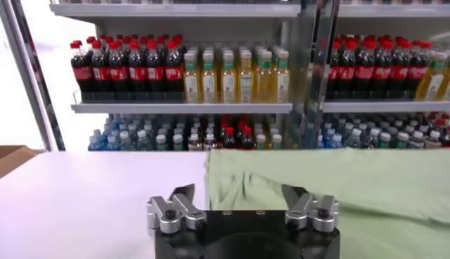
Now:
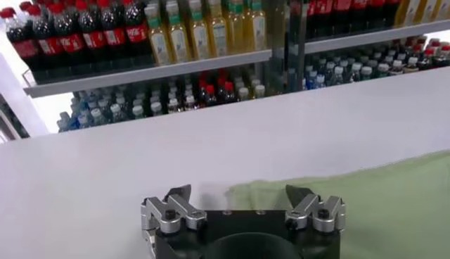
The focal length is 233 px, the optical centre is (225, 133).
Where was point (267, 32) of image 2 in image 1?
[290, 88]
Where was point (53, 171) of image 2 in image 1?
[80, 182]
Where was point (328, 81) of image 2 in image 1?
[345, 141]
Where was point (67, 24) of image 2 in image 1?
[119, 58]
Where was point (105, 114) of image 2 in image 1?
[132, 137]
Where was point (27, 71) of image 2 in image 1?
[77, 91]
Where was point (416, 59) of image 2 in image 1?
[438, 133]
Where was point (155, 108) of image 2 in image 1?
[176, 140]
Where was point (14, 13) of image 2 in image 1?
[81, 44]
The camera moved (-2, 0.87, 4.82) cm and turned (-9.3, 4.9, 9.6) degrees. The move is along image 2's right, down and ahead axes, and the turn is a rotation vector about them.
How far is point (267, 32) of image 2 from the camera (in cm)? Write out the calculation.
Same point in image 1: (290, 88)
Lens distortion: small
Without the rotation = (290, 88) rotated by (9.3, -4.9, -9.6) degrees = (260, 39)
Parallax in x = 260 - 267 = -7 px, too small to triangulate
Estimated depth ≈ 86.1 cm
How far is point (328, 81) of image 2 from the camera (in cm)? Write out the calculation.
Same point in image 1: (345, 141)
Lens distortion: small
Without the rotation = (345, 141) rotated by (9.3, -4.9, -9.6) degrees = (319, 86)
Parallax in x = 319 - 328 = -9 px, too small to triangulate
Estimated depth ≈ 102.0 cm
